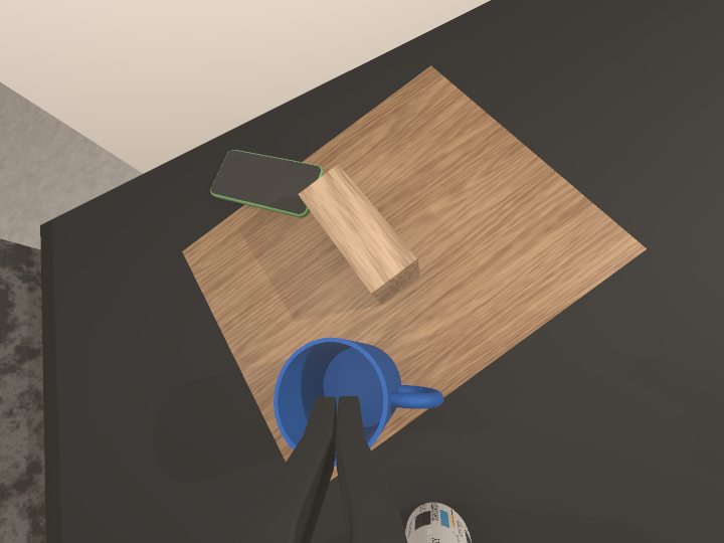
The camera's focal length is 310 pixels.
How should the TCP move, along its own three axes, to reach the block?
right by 9 mm / up by 27 mm / forward by 182 mm
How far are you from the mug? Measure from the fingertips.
195 mm
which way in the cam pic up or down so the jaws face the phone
up
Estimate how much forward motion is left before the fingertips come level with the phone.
306 mm
